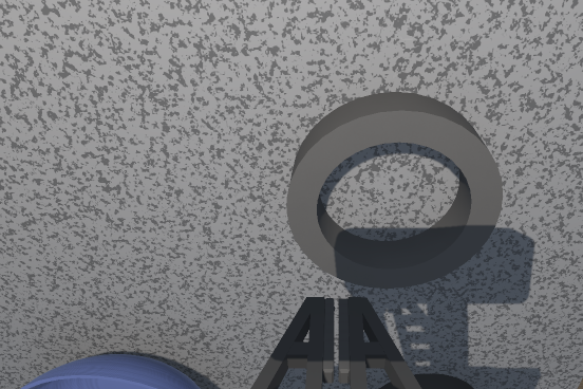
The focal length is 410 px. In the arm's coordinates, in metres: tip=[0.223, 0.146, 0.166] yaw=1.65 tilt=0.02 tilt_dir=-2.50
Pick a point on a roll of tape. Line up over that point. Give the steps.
Roll of tape: at (416, 249)
Going straight down, the gripper lands at: (339, 137)
Error right in the picture: about 0.043 m
Error up in the picture: about -0.075 m
Picture right, in the arm's axes = (cos(yaw), sin(yaw)) = (cos(1.65), sin(1.65)) = (-0.079, 0.997)
Picture up, in the arm's axes = (-sin(yaw), cos(yaw)) = (-0.997, -0.079)
Move = error right * picture right + error up * picture up = 0.043 * (-0.079, 0.997) + (-0.075) * (-0.997, -0.079) = (0.071, 0.049) m
Goal = tip + move = (0.223, 0.146) + (0.071, 0.049) = (0.294, 0.195) m
Length of the move = sqrt(0.071^2 + 0.049^2) = 0.086 m
Lined up before moving (within 0.02 m)? 0.086 >= 0.02, so no
